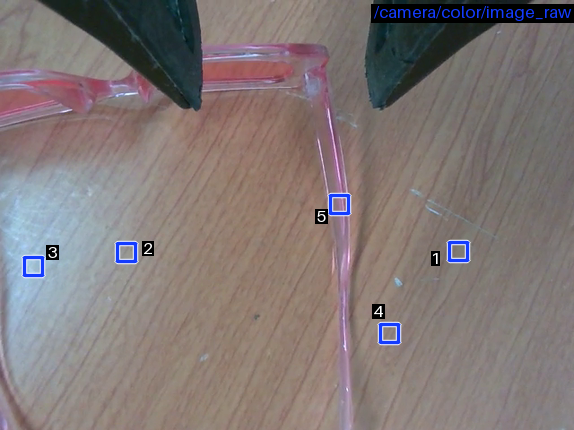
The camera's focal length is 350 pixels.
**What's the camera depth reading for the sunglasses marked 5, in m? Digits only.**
0.150

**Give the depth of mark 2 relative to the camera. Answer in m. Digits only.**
0.138

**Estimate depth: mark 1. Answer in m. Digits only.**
0.156

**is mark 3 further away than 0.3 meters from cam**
no

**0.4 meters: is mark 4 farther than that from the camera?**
no

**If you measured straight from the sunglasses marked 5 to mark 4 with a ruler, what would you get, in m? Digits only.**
0.059

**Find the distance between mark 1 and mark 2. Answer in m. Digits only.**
0.141

